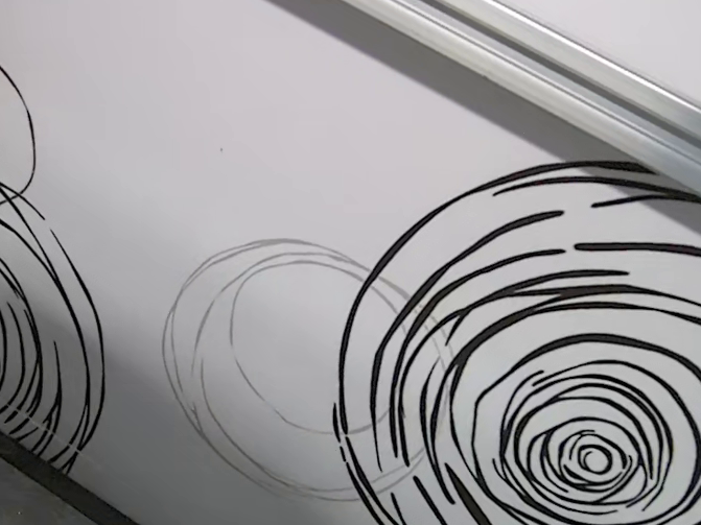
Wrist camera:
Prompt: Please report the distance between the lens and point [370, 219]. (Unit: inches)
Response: The camera is 17.4 in from point [370, 219].

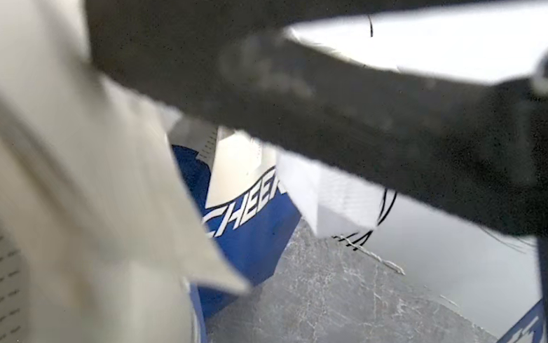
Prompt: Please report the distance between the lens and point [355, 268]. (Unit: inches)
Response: The camera is 25.6 in from point [355, 268].

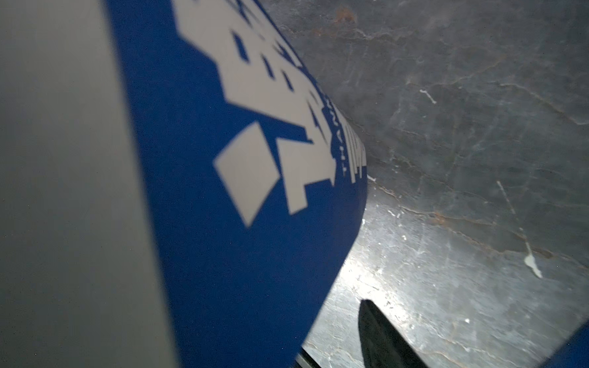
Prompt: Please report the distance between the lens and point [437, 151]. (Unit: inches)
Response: The camera is 6.9 in from point [437, 151].

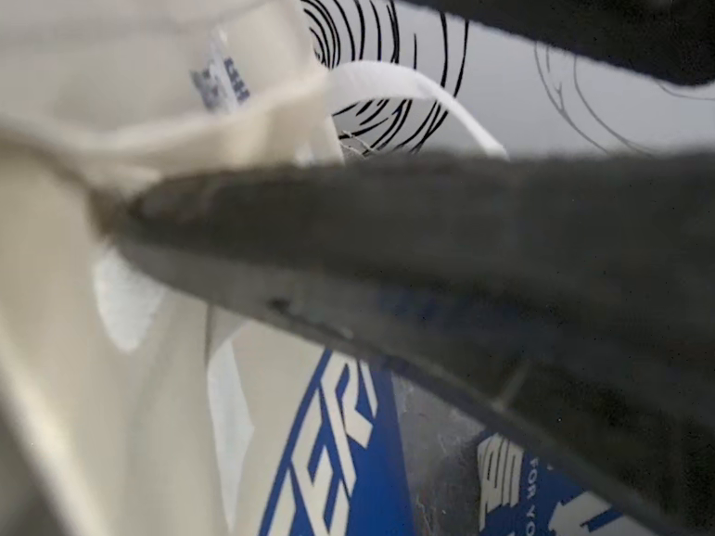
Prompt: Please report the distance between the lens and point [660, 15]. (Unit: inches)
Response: The camera is 3.6 in from point [660, 15].

